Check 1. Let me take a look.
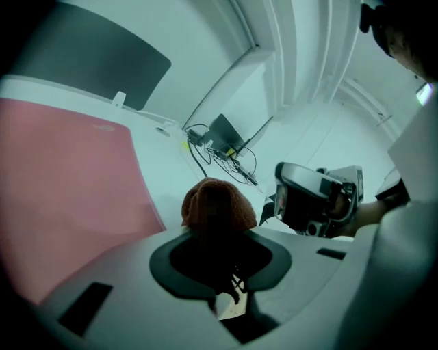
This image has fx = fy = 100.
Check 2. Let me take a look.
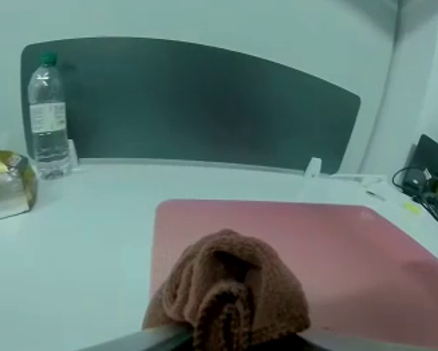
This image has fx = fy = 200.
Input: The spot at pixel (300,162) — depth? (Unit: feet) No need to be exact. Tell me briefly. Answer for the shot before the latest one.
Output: 4 ft from the camera.
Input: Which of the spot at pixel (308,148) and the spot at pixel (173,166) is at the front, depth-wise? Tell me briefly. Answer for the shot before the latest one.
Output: Looks like the spot at pixel (173,166).
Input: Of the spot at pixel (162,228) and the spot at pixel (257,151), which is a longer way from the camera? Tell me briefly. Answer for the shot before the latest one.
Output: The spot at pixel (257,151), it's more distant.
